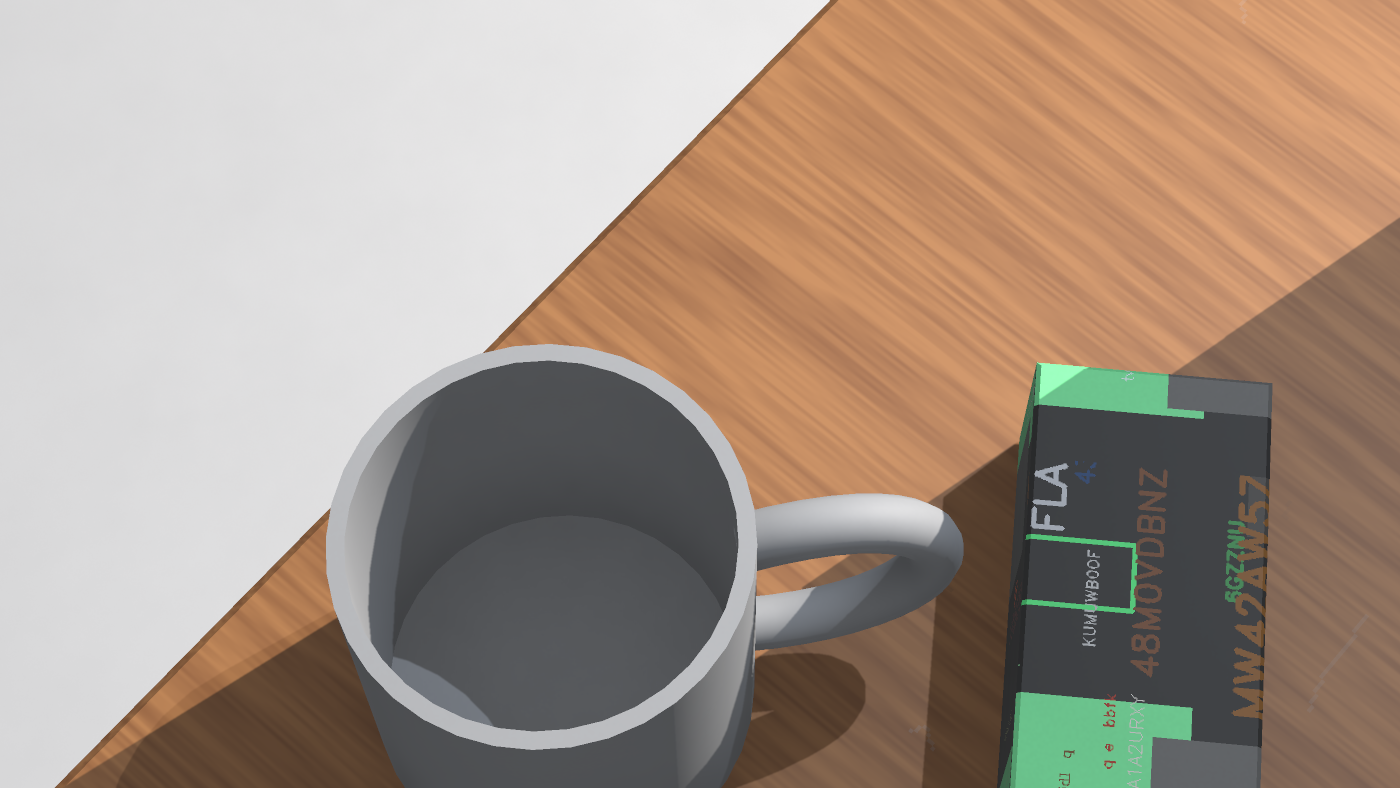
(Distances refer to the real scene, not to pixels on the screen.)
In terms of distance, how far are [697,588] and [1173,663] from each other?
0.303 ft

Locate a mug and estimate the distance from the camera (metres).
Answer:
[585, 575], 0.570 metres

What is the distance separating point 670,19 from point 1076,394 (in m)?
1.122

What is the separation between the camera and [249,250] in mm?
1596

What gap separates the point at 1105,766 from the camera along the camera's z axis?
1.706 feet

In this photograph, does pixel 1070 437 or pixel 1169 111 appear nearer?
pixel 1070 437

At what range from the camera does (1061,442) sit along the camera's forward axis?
0.543m

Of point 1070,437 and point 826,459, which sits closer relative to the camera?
point 1070,437

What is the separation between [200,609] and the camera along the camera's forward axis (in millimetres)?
1519

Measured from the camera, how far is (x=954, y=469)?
0.582m

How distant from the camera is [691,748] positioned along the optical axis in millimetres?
515

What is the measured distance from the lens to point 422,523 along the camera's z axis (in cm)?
54.7

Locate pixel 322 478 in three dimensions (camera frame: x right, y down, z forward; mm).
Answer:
(-190, 43, 1546)

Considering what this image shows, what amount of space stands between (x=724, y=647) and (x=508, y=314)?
110.0 centimetres

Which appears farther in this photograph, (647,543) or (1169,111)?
(1169,111)

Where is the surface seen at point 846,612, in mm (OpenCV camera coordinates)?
(26, 39, 545)

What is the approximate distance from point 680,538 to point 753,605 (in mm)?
57

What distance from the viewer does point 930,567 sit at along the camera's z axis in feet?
1.716
